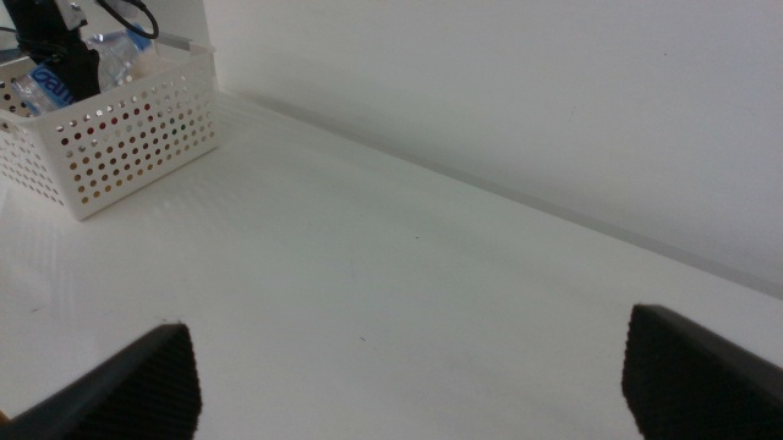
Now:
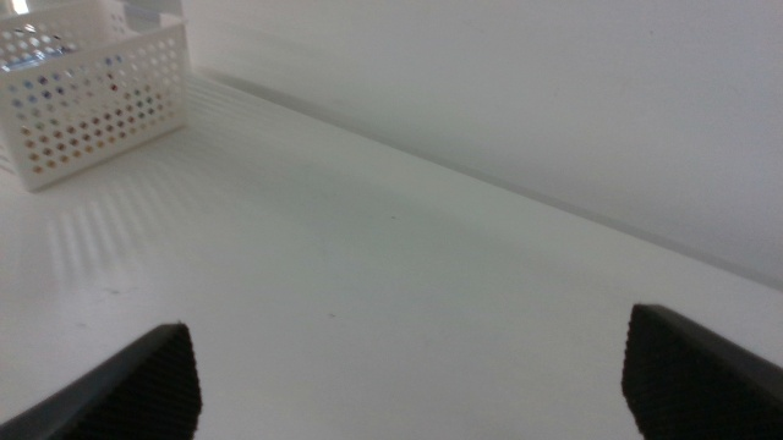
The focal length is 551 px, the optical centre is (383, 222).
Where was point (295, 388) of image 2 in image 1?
[328, 409]
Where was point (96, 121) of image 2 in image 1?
[135, 151]
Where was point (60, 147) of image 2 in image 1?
[104, 177]
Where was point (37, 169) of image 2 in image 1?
[84, 199]
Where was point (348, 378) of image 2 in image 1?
[377, 399]
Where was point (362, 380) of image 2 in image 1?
[390, 401]
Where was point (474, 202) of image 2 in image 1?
[494, 217]
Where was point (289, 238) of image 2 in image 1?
[318, 260]
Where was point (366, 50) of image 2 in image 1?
[387, 69]
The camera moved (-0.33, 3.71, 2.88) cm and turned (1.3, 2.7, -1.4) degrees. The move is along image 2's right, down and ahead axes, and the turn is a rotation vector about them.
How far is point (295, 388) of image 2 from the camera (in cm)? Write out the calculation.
Match in image 1: (328, 409)
Lens distortion: small
Corrected for the turn = (328, 409) rotated by (-1.3, -2.7, 1.4) degrees = (296, 422)
Parallax in y = 422 - 388 = 34 px
Pixels from centre = 422 - 222 = 200 px
Depth = (focal length * move down - pixels from centre * move ahead) / parallax = (551 * 3.71 - 200 * 2.88) / 34 = (2044.21 - 576) / 34 = 1468.21 / 34 = 43.2 cm
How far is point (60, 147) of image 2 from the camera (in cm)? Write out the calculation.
Match in image 1: (104, 177)
Lens distortion: small
Corrected for the turn = (104, 177) rotated by (-1.3, -2.7, 1.4) degrees = (72, 181)
Parallax in y = 181 - 147 = 34 px
Pixels from centre = 181 - 222 = -41 px
Depth = (focal length * move down - pixels from centre * move ahead) / parallax = (551 * 3.71 - (-41) * 2.88) / 34 = (2044.21 - (-118.08)) / 34 = 2162.29 / 34 = 63.6 cm
